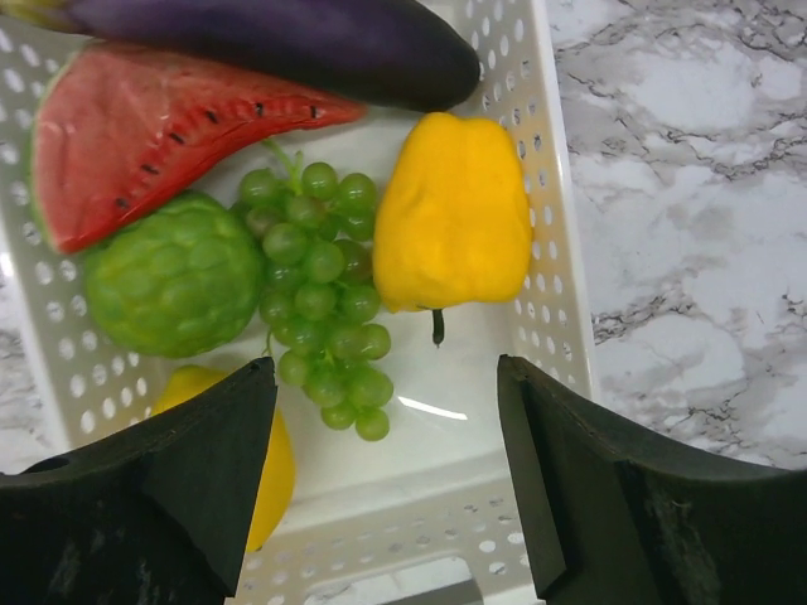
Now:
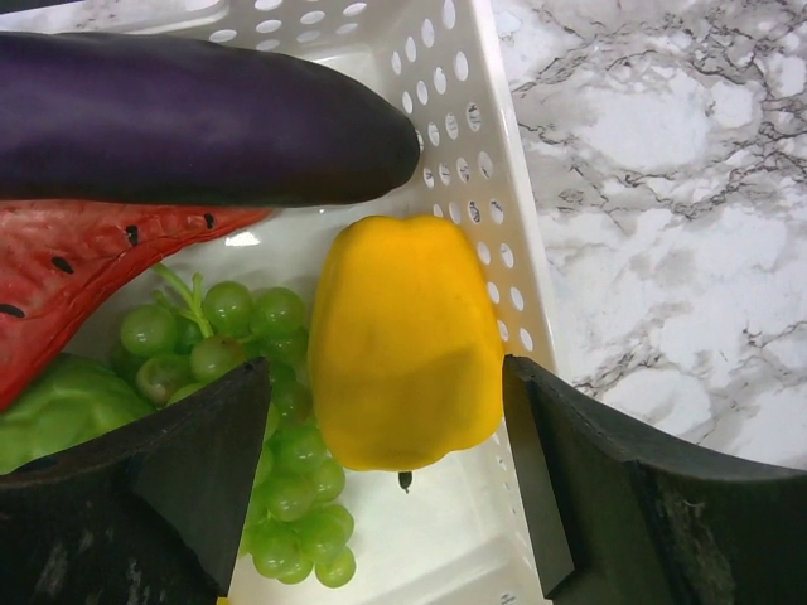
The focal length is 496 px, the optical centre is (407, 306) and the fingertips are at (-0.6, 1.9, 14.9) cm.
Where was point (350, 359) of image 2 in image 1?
[405, 211]
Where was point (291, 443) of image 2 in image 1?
[351, 292]
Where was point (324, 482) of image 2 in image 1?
[373, 341]
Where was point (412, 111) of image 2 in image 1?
[478, 48]
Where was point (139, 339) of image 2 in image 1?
[252, 192]
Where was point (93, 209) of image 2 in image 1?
[237, 85]
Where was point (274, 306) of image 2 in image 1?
[353, 185]
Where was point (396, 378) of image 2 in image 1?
[439, 229]
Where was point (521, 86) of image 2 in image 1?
[576, 45]
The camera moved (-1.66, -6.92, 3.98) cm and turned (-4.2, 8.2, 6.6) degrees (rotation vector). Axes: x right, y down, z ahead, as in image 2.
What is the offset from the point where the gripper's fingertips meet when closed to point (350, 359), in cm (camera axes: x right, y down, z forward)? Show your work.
Match in image 1: (405, 211)
Lens distortion: small
Corrected for the turn = (405, 211) rotated by (4.2, -8.2, -6.6) degrees = (320, 176)
Parallax in y = 176 - 359 = -183 px
Pixels from centre = 176 - 306 = -130 px
Depth = (focal length * move down - pixels from centre * move ahead) / parallax = (496 * (-6.92) - (-130) * 3.98) / (-183) = (-3432.32 - (-517.4)) / (-183) = -2914.92 / (-183) = 15.9 cm
Right of the camera = (x - centre x) * depth / focal length = (350 - 407) * 15.9 / 496 = -1.8 cm
Down from the camera = (y - centre y) * depth / focal length = (359 - 306) * 15.9 / 496 = 1.7 cm
Offset = (right, down, depth) - fingertips = (-1.8, 1.7, 15.9) - (-0.6, 1.9, 14.9) = (-1.2, -0.2, 1.0) cm
Is that point where the fingertips would close? maybe
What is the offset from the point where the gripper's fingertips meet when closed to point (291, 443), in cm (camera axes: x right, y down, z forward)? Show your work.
Match in image 1: (351, 292)
Lens distortion: small
Corrected for the turn = (351, 292) rotated by (4.2, -8.2, -6.6) degrees = (274, 266)
Parallax in y = 266 - 443 = -177 px
Pixels from centre = 266 - 306 = -40 px
Depth = (focal length * move down - pixels from centre * move ahead) / parallax = (496 * (-6.92) - (-40) * 3.98) / (-177) = (-3432.32 - (-159.2)) / (-177) = -3273.12 / (-177) = 18.5 cm
Right of the camera = (x - centre x) * depth / focal length = (291 - 407) * 18.5 / 496 = -4.3 cm
Down from the camera = (y - centre y) * depth / focal length = (443 - 306) * 18.5 / 496 = 5.1 cm
Offset = (right, down, depth) - fingertips = (-4.3, 5.1, 18.5) - (-0.6, 1.9, 14.9) = (-3.7, 3.2, 3.6) cm
Is that point where the fingertips would close? no
